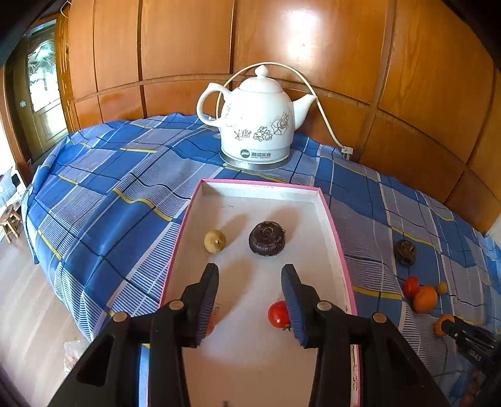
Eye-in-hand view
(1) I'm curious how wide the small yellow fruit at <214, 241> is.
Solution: 2.8 cm
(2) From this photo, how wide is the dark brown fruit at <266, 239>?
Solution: 4.3 cm
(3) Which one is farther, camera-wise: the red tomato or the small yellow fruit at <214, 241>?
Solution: the small yellow fruit
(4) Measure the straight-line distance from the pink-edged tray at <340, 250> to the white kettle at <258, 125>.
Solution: 23.8 cm
